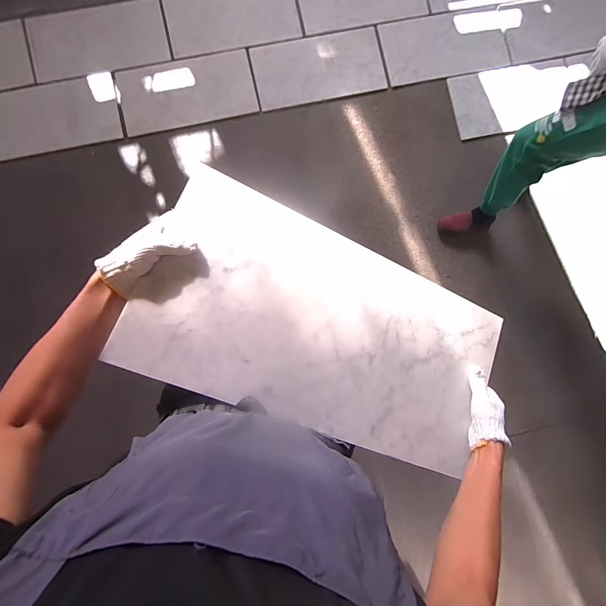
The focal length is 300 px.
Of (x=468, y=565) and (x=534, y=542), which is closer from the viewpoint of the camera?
(x=468, y=565)

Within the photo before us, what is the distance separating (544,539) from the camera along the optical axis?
1358mm

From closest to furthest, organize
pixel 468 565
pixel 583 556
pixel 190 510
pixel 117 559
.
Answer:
pixel 117 559 < pixel 190 510 < pixel 468 565 < pixel 583 556

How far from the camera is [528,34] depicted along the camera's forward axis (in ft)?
4.944

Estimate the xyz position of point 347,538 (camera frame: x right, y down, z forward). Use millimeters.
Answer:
(32, 167, 213)

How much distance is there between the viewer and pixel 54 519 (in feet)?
0.591

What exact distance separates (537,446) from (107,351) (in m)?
1.729

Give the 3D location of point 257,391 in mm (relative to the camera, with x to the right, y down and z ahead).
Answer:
(-65, 128, 431)

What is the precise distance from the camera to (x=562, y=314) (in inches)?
57.27

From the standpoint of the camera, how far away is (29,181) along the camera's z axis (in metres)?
1.406

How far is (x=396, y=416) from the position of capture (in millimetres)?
498

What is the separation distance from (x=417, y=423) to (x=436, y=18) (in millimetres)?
1890

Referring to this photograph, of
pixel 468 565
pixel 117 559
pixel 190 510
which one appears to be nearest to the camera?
pixel 117 559

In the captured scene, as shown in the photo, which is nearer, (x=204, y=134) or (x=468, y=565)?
(x=468, y=565)

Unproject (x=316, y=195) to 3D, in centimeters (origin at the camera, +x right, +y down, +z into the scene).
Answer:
(5.7, -45.7, 127.7)

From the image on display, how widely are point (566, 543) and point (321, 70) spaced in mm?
2408

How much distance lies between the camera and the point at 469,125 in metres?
1.405

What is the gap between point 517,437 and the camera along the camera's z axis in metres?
1.399

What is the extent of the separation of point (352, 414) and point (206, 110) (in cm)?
148.6

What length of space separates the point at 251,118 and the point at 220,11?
1.708ft

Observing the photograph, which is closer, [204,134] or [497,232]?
[204,134]

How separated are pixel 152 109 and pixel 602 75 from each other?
5.271 ft

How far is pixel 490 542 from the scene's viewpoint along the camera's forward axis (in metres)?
0.376
